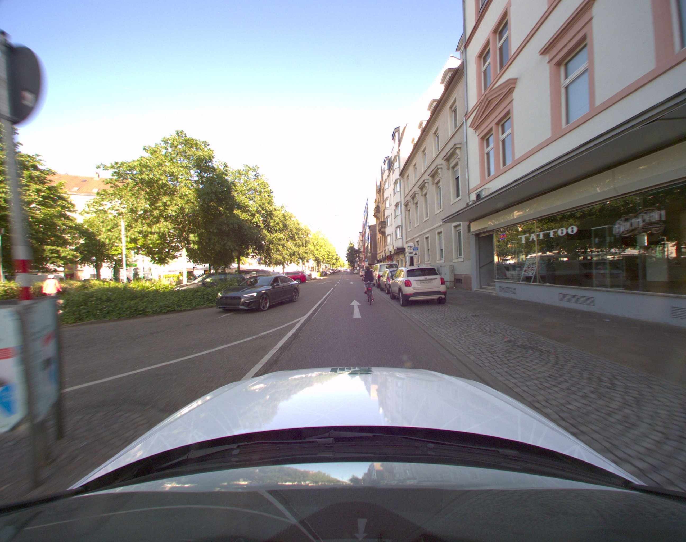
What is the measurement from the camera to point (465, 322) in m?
6.59

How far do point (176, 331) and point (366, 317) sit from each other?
524 centimetres

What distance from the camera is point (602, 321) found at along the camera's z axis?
18.6 feet

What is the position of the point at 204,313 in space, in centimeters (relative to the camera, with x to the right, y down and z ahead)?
(-530, 161, 950)

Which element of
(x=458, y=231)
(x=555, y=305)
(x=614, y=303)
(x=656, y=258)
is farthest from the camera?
(x=458, y=231)

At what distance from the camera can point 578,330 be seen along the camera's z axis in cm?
524

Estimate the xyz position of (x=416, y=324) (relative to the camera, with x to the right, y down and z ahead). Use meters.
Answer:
(1.87, 1.49, 7.00)

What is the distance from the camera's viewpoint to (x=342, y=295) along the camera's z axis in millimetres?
15119

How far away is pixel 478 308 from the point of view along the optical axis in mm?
8426

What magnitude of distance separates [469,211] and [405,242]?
1785cm

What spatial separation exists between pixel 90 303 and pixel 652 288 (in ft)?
53.0

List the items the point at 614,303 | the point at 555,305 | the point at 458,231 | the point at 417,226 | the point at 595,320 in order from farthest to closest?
the point at 417,226, the point at 458,231, the point at 555,305, the point at 614,303, the point at 595,320

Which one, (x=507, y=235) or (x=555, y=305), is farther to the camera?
(x=507, y=235)

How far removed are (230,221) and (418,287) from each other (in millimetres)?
10939

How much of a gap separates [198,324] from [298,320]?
291 centimetres

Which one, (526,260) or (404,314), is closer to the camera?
(404,314)

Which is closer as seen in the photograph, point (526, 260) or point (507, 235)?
point (526, 260)

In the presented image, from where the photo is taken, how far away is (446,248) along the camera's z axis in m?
17.0

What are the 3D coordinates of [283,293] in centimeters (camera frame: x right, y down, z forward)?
(-286, 106, 1132)

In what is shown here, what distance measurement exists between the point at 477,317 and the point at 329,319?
4.24m

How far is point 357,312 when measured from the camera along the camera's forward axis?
9.01 meters

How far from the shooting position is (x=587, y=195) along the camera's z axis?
6632 millimetres

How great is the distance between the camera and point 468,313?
7853 mm
